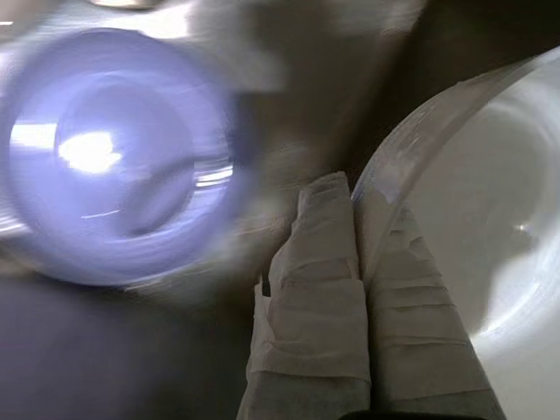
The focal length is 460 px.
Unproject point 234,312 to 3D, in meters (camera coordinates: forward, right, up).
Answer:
(0.421, -0.041, -0.094)

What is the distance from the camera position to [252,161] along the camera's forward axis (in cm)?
40.1

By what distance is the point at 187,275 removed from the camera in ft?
1.32

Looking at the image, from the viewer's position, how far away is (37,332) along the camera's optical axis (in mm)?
321

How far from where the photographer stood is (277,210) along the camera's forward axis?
0.41 m

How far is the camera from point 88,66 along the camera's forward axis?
358mm

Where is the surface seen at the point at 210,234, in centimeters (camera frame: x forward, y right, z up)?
(40.1, -6.0, -2.1)

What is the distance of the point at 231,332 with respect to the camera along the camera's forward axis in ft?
1.35

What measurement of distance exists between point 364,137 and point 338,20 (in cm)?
10.4

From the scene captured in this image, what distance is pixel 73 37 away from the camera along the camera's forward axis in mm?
355

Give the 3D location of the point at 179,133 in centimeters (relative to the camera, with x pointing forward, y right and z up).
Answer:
(38.2, -8.3, 6.3)

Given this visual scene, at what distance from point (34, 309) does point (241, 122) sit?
0.21 meters

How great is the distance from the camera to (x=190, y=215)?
395 millimetres

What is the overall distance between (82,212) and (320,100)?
222 millimetres

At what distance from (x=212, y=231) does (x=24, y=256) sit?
152 millimetres

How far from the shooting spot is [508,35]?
0.964 feet

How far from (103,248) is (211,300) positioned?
10.1cm

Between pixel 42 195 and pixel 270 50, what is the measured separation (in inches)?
8.70
